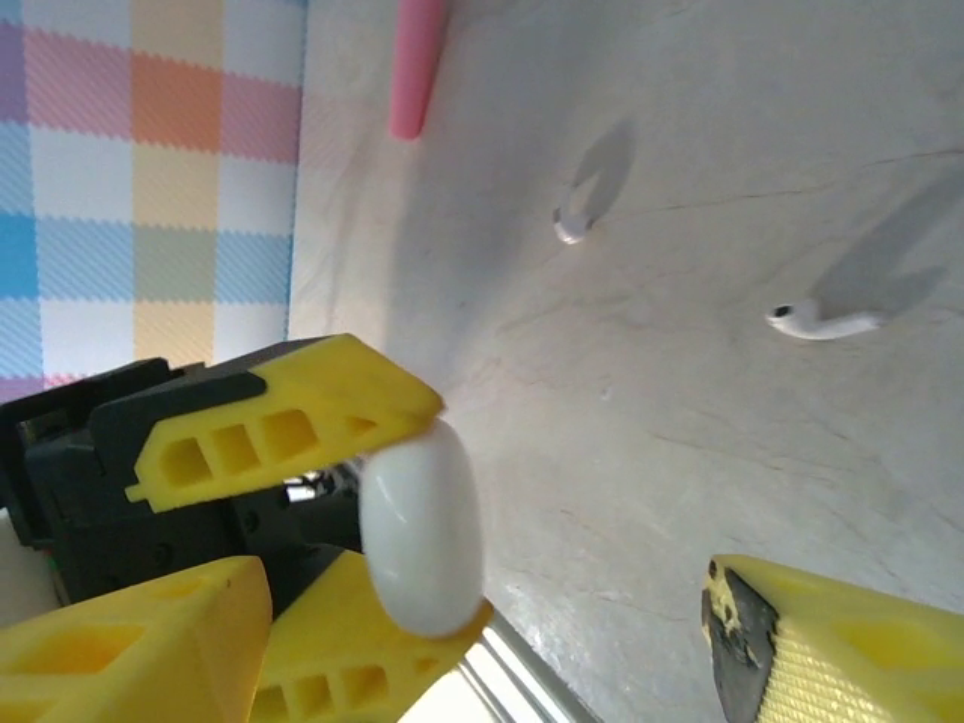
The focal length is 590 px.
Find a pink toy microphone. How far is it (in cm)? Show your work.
Location: (419, 30)
Endpoints: (395, 67), (434, 70)
Size in the image = sqrt((434 - 395)^2 + (70 - 67)^2) = 39 px
Actual size ≈ 2.7 cm
Distance from the camera = focal length * actual size / size in the image = 590 * 2.7 / 39 = 40.8 cm
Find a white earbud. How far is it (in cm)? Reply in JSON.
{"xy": [799, 320], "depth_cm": 20.0}
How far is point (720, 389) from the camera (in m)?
0.236
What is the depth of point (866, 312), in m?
0.190
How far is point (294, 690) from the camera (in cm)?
13.4
